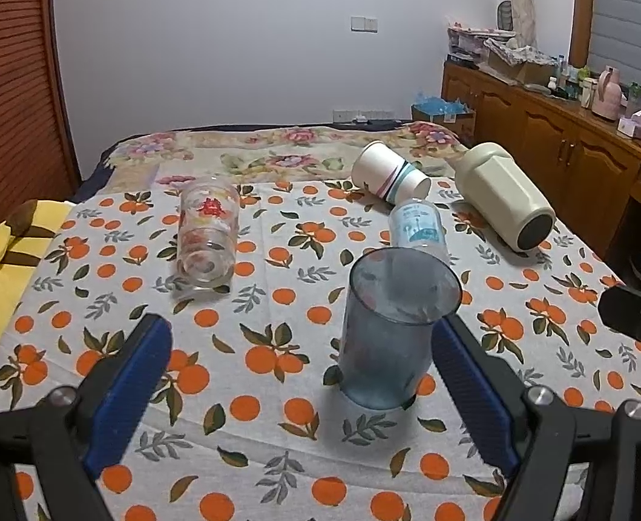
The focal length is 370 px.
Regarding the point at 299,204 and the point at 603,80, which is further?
the point at 603,80

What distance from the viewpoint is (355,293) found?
0.20m

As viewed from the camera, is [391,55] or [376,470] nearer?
[376,470]

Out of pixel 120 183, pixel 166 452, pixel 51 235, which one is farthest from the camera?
pixel 120 183

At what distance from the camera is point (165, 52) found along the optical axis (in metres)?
1.76

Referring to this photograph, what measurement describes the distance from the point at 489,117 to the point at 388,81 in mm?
728

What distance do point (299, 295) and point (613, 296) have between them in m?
0.26

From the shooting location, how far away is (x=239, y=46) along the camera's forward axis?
1.86 metres

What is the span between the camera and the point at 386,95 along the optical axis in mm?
2257

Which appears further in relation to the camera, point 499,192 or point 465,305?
point 499,192

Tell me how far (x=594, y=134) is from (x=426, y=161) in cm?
78.7

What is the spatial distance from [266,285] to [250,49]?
78.96 inches

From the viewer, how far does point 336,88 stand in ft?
7.08

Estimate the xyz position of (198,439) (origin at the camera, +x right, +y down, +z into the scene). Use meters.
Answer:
(-0.079, 0.122, 0.220)

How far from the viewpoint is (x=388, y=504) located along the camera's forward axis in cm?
19.3

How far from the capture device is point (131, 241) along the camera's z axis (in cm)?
38.0

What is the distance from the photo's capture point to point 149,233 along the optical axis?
1.289 ft

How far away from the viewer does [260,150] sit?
4.223 feet

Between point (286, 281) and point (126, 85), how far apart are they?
6.939 feet

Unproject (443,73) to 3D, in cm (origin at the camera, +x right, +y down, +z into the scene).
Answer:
(86.3, -125.6, 222.1)

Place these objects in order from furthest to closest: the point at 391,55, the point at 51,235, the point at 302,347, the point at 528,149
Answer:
the point at 391,55 → the point at 528,149 → the point at 51,235 → the point at 302,347

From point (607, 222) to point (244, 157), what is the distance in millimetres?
1476

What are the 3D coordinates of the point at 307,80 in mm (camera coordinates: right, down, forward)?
(-71, -1096, 2084)
